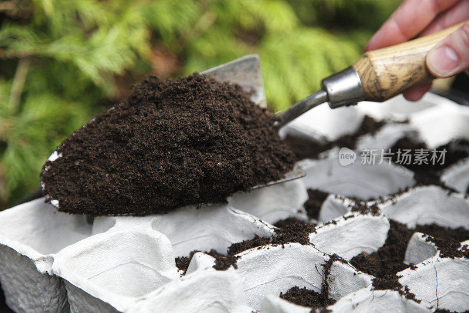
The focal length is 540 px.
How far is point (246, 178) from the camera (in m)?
0.308
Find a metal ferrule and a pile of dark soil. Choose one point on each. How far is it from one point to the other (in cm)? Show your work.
Metal ferrule: pixel (343, 88), depth ≈ 33.4 cm
Pile of dark soil: pixel (167, 151), depth ≈ 29.9 cm
Difference across the image ≈ 11.2 cm
Depth difference = 33.4 - 29.9 = 3.5 cm
Total distance = sqrt(difference across the image^2 + depth difference^2) = sqrt(11.2^2 + 3.5^2) = 11.7 cm
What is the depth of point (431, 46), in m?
0.339
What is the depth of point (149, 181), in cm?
29.6
